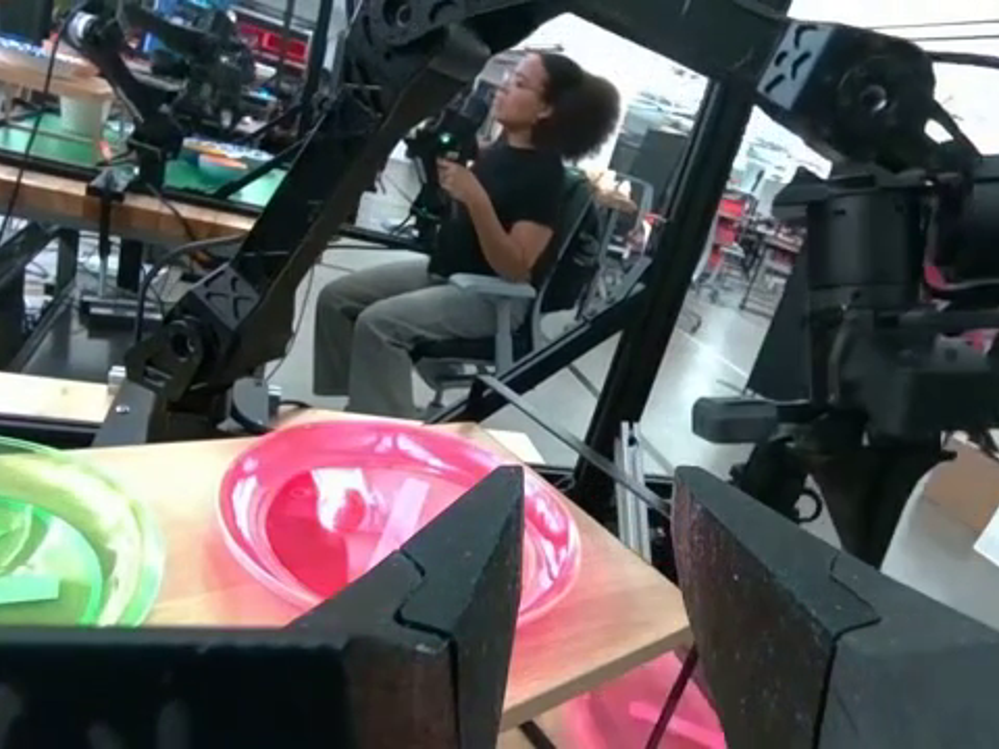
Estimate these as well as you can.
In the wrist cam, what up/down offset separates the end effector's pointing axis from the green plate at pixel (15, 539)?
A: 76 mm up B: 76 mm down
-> B: 76 mm down
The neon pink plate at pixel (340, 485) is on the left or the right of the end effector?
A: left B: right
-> A: left
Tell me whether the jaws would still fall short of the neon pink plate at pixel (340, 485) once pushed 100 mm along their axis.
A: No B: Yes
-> B: Yes
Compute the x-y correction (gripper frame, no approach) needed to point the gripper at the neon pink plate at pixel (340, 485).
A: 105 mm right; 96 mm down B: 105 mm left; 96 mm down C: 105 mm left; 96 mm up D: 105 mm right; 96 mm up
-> B: 105 mm left; 96 mm down
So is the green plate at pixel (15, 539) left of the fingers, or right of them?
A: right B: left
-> B: left
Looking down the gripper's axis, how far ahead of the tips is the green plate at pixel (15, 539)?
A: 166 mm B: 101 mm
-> B: 101 mm
